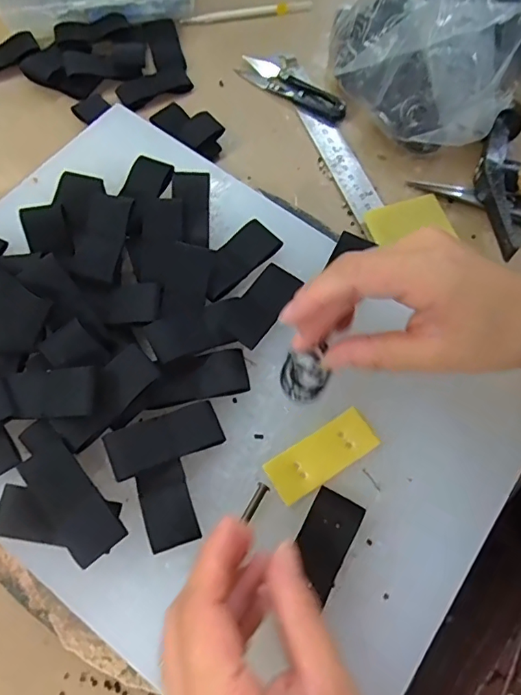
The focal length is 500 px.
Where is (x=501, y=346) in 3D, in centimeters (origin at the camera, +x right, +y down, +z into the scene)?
(11.6, 0.0, 24.1)

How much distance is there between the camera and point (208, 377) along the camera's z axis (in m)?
0.280

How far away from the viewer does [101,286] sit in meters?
0.290

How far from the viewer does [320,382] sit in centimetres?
26.9

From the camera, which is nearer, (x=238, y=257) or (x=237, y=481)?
(x=237, y=481)

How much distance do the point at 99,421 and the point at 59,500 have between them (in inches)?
1.68

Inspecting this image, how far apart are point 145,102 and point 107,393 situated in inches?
11.05

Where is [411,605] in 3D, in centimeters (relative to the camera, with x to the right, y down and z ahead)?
(7.5, 12.9, 24.9)

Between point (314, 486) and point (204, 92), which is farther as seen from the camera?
point (204, 92)

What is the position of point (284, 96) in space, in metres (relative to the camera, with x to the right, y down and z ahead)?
(0.021, -0.217, 0.431)

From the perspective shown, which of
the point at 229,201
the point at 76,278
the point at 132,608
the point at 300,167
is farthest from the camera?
the point at 300,167

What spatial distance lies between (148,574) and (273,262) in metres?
0.190

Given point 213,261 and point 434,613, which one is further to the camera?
point 213,261

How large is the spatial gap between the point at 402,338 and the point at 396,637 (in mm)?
144

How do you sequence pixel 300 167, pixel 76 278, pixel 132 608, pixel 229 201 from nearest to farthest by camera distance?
pixel 132 608 < pixel 76 278 < pixel 229 201 < pixel 300 167

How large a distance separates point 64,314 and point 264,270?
0.121 m

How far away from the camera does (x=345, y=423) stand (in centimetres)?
27.9

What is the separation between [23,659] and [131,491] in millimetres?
106

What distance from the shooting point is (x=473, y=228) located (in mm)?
382

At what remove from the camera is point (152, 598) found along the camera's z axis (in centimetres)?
24.6

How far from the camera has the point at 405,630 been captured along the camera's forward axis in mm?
243

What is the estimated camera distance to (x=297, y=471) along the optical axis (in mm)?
270

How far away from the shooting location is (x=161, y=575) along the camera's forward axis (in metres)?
0.250
